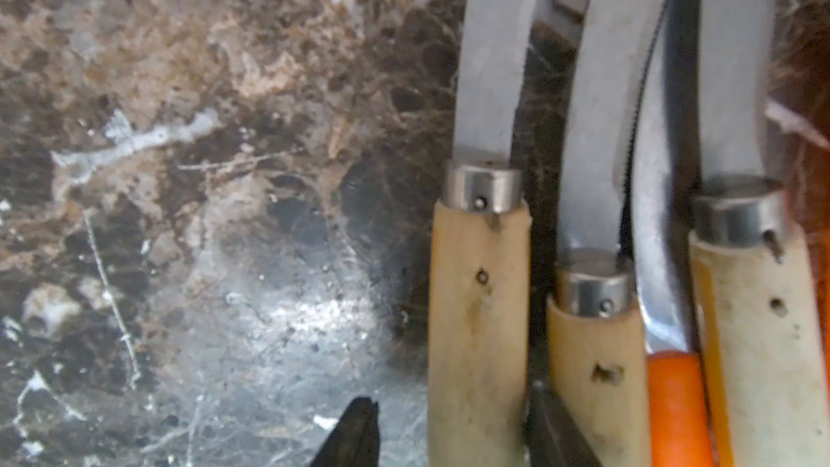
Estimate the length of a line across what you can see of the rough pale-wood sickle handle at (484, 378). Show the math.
Actual size ≈ 2.0 cm
Endpoints: (428, 377), (525, 379)
Size in the image = √((525 − 428)² + (379 − 377)²) = 97 px
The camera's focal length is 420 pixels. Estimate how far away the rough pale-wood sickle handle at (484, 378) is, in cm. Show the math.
Distance = focal length × actual size ÷ size in the image = 420 × 2.0 ÷ 97 = 8.7 cm
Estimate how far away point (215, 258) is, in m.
0.103
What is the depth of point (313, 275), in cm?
10.4
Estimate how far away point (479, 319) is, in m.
0.080
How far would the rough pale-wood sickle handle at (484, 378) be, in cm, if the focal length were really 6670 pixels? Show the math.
Distance = focal length × actual size ÷ size in the image = 6670 × 2.0 ÷ 97 = 137.5 cm
